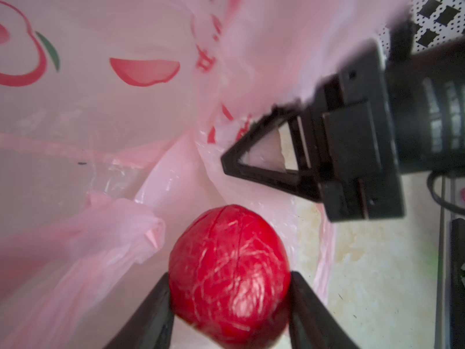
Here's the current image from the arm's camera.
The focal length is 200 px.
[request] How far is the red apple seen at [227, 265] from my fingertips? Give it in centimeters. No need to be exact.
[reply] 3
